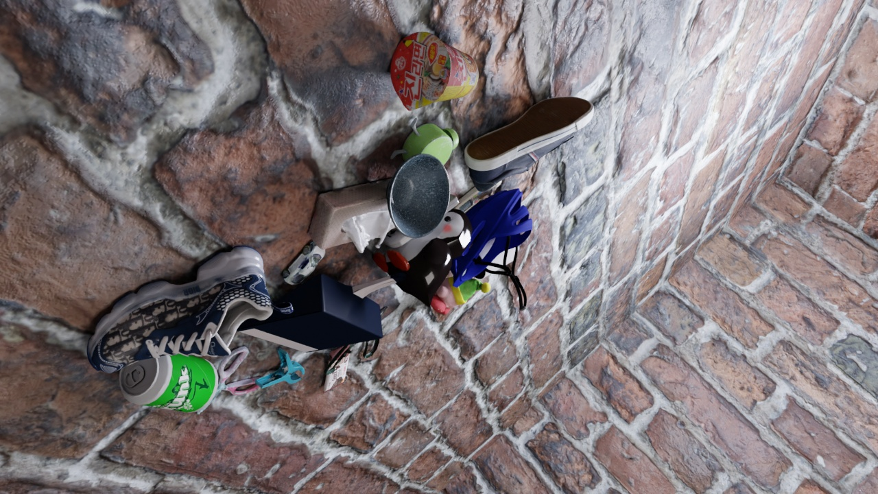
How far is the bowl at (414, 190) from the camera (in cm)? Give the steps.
Edge pixels: (418, 154), (418, 237)
Physical size across the view ≈ 13.6 cm
Apparent size = 237 - 154 = 83 px
Focal length ≈ 630 px
Distance = focal length × physical size / apparent size = 630 × 13.6 / 83 = 103.2 cm
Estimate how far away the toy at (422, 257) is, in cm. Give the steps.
Edge pixels: (457, 209), (405, 292)
Physical size across the view ≈ 18.8 cm
Apparent size = √((457 - 405)² + (292 - 209)²) = 98 px
Distance = focal length × physical size / apparent size = 630 × 18.8 / 98 = 120.9 cm
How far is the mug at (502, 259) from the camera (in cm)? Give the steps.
Edge pixels: (472, 260), (516, 260)
Physical size across the view ≈ 10.0 cm
Apparent size = 516 - 472 = 44 px
Distance = focal length × physical size / apparent size = 630 × 10.0 / 44 = 143.2 cm
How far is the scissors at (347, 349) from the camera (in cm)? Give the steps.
Edge pixels: (326, 366), (386, 311)
Physical size across the view ≈ 17.6 cm
Apparent size = √((386 - 326)² + (366 - 311)²) = 81 px
Distance = focal length × physical size / apparent size = 630 × 17.6 / 81 = 136.9 cm
